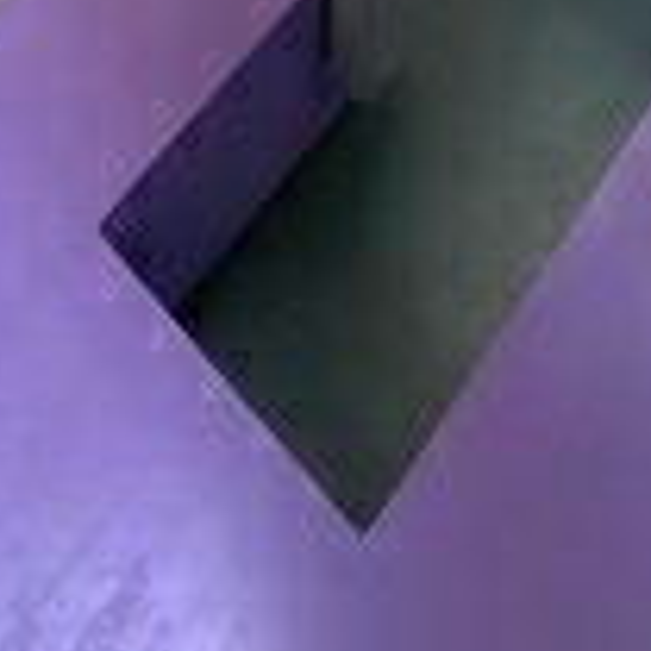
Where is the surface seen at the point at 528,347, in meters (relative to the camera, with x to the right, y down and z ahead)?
(0.023, 0.002, 0.116)

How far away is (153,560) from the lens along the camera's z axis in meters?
0.10

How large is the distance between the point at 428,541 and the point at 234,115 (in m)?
0.05

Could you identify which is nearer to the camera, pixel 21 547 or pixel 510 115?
pixel 21 547

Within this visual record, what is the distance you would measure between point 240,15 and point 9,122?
3.3 centimetres

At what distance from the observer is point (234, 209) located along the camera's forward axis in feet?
0.47

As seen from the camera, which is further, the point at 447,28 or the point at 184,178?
the point at 447,28

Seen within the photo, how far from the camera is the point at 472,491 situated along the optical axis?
0.361 feet

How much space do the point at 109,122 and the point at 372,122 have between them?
0.167 feet

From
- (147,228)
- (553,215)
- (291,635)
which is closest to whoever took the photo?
(291,635)

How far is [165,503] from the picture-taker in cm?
10.7

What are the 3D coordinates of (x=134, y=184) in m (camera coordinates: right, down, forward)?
(-0.024, -0.013, 0.121)

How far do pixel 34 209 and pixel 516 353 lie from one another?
0.196 ft

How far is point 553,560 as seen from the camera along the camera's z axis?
0.353 ft

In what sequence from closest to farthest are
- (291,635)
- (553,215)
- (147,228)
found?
(291,635) → (147,228) → (553,215)

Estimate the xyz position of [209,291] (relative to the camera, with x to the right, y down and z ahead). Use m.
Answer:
(-0.018, -0.004, 0.148)

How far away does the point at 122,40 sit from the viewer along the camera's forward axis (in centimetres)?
13.0

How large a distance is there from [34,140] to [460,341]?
0.07 meters

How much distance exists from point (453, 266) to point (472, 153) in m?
0.02

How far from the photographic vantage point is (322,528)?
10.7 cm

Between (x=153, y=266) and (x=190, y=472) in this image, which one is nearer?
(x=190, y=472)

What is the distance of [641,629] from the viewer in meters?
0.11

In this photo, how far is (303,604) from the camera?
104 millimetres
